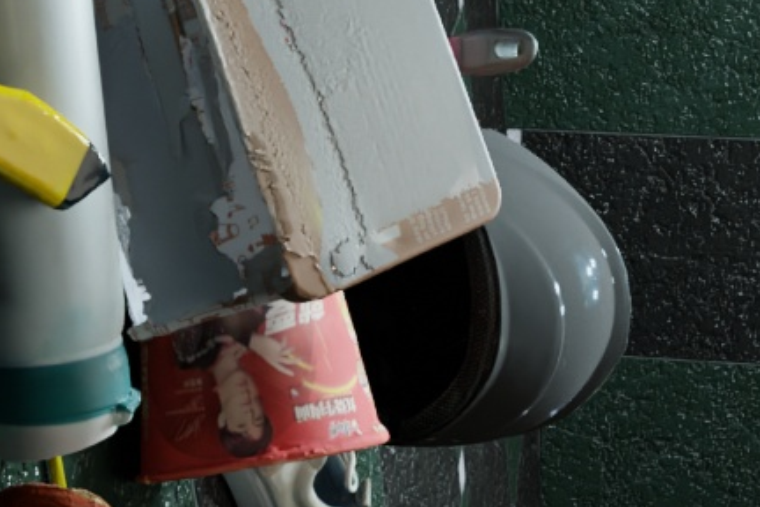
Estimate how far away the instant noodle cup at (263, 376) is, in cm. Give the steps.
Endpoints: (139, 411), (366, 374)
Actual span ≈ 12.5 cm
Span in the image = sqrt((366 - 139)^2 + (411 - 374)^2) = 230 px
Focal length ≈ 1610 px
Depth = focal length * actual span / span in the image = 1610 * 12.5 / 230 = 87.5 cm
